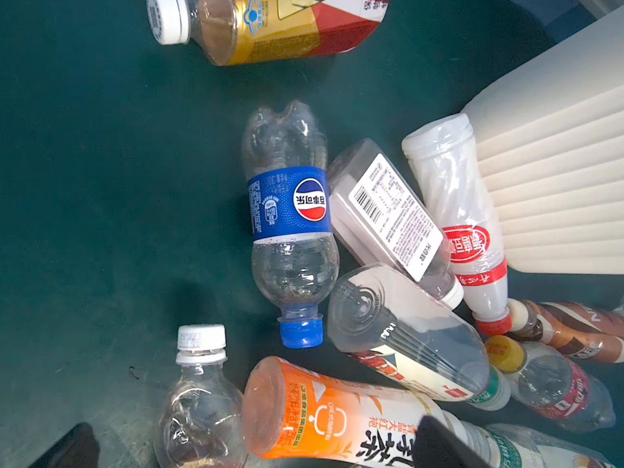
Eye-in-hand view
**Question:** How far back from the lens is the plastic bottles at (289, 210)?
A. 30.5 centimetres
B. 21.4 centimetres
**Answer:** B

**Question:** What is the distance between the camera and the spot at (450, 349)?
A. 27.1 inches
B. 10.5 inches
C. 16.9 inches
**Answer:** B

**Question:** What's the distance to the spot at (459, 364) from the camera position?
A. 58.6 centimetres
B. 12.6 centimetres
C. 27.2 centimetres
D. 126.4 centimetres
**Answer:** C

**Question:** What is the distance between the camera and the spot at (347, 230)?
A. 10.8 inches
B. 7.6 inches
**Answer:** A

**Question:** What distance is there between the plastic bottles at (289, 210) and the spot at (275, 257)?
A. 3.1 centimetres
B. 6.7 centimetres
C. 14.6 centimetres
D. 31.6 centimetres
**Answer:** A

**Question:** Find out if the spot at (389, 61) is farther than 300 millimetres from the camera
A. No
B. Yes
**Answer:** B

